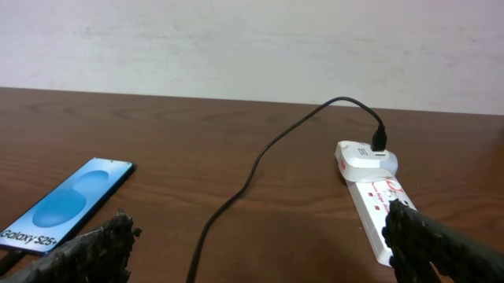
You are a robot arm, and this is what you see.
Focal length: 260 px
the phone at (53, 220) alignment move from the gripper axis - left: 22.3 centimetres / down: 13.0 centimetres
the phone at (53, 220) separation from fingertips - 29.8 centimetres
